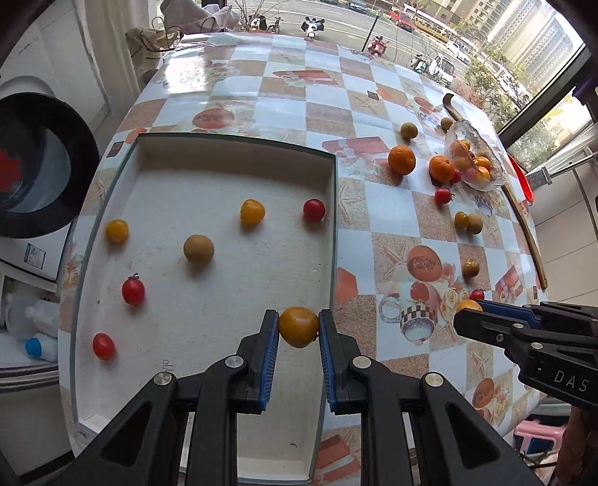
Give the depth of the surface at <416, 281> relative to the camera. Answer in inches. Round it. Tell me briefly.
That's 9 inches.
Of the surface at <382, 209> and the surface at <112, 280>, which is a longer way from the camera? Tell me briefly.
The surface at <382, 209> is further.
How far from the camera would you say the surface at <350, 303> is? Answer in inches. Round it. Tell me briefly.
I'd say 8 inches.
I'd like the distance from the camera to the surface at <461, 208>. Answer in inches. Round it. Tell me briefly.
Its depth is about 11 inches.
